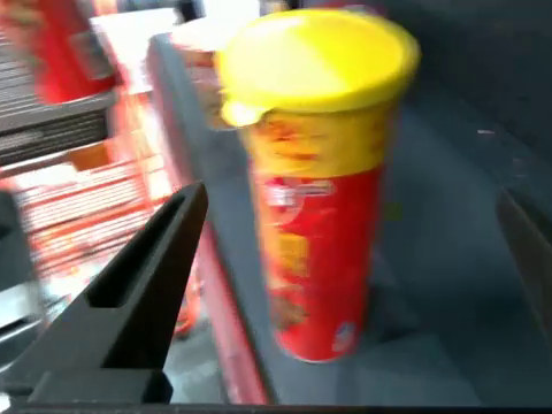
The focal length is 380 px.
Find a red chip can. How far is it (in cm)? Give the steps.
Position in the image: (46, 28)
Edges: (23, 59), (87, 21)
Span in the image = sqrt((87 - 23)^2 + (59 - 21)^2) = 74 px
True span ≈ 5.6 cm
Distance = focal length * true span / span in the image = 380 * 5.6 / 74 = 28.8 cm
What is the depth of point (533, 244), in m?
0.100
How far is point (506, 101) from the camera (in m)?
0.389
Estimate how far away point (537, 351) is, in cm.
27.8
